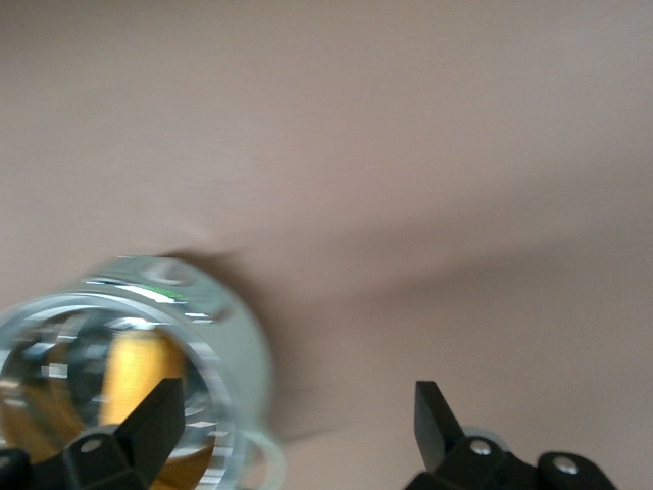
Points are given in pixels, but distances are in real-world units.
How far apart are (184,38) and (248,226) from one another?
0.201 m

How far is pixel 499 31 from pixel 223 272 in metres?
0.377

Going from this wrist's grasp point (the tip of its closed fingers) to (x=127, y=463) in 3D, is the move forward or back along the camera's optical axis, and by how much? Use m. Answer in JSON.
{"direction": "back", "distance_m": 0.058}

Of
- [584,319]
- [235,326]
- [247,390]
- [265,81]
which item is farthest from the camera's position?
[584,319]

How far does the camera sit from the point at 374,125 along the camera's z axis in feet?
1.334

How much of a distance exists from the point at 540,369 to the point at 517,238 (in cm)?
15.3

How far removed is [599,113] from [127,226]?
0.510m

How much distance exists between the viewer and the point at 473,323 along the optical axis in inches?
17.18

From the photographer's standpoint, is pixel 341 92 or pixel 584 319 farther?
pixel 584 319

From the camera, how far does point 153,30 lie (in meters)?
0.398

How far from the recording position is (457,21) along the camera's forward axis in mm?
389

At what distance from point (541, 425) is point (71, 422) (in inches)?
19.91

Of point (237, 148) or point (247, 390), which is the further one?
point (237, 148)

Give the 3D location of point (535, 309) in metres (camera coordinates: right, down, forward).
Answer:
(0.227, 0.070, 0.432)

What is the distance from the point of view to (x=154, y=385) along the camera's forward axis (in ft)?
1.216

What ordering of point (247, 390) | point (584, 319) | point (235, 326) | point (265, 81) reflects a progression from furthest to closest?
point (584, 319), point (265, 81), point (235, 326), point (247, 390)

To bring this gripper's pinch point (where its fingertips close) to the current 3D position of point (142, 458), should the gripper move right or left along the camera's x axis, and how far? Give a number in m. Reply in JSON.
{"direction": "left", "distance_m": 0.045}

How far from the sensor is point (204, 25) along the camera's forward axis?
396mm

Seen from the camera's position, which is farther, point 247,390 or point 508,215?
point 508,215

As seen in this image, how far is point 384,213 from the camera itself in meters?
0.420

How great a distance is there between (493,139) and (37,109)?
0.480 metres

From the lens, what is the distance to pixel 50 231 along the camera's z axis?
432 millimetres

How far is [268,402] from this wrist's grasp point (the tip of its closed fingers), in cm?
32.1

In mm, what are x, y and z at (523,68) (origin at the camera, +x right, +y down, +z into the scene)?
(196, -179, 394)

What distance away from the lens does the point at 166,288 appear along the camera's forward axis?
0.345m

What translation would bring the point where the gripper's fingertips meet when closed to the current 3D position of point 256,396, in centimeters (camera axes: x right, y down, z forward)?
(-5.8, 8.2, 21.0)

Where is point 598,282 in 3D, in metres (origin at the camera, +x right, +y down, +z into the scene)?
(0.293, 0.039, 0.425)
